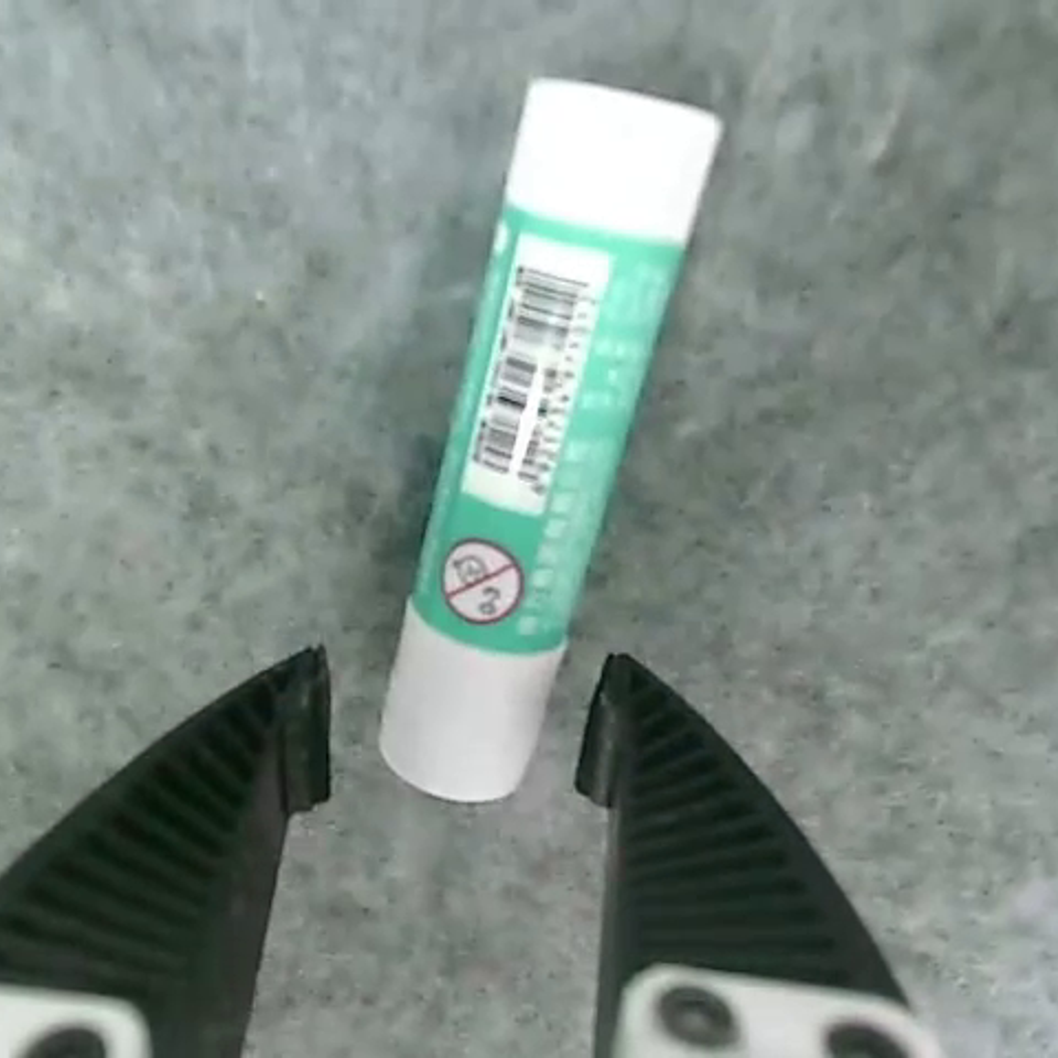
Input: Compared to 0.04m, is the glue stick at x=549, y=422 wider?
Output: No.
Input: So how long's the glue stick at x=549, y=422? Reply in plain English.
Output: Around 0.088m, longest side.
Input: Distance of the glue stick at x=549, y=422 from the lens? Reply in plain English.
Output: Looks like 0.111m.
